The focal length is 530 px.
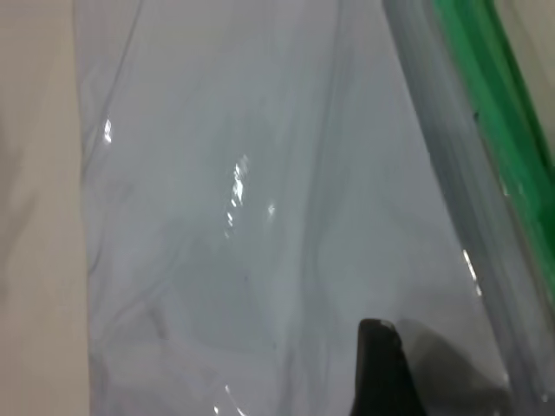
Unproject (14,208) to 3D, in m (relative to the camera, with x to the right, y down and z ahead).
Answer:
(-0.184, -0.003, 0.380)

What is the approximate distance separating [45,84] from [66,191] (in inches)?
3.64

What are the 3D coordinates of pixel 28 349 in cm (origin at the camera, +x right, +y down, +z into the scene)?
(-15.4, 8.6, 33.5)

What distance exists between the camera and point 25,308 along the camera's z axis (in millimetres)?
345

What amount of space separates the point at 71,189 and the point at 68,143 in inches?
1.22

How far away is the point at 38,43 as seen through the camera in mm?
387

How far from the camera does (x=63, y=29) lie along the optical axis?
35.8 centimetres

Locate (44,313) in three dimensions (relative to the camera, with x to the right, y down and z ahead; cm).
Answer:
(-13.9, 6.1, 32.4)

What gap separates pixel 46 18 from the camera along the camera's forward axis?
383 millimetres

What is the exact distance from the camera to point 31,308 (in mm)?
338

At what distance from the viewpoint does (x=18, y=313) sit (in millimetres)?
352

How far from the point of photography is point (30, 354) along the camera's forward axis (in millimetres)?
331

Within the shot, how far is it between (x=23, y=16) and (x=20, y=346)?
0.828ft

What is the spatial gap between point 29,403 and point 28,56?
9.74 inches

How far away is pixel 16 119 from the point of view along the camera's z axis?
0.399 meters

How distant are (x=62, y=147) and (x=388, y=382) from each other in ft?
0.960

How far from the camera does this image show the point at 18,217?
373 millimetres
